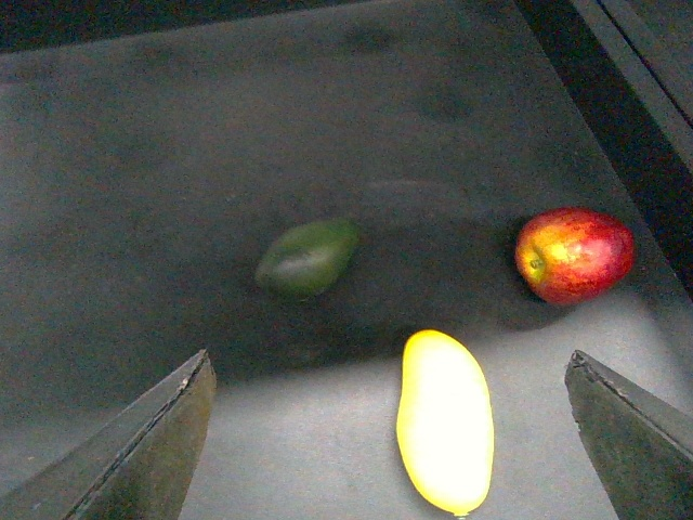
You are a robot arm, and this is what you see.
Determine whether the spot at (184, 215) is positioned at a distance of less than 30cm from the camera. No.
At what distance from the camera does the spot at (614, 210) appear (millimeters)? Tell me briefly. From the viewpoint of this photo, the spot at (614, 210) is 395mm away.
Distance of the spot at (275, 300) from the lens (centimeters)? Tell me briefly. The spot at (275, 300) is at a depth of 37.2cm.
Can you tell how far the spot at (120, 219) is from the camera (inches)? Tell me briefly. From the viewpoint of this photo, the spot at (120, 219) is 16.7in away.
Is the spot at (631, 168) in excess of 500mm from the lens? No.
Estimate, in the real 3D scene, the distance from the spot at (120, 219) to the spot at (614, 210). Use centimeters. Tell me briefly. A string stretched from the spot at (120, 219) to the spot at (614, 210) would measure 47.2cm.
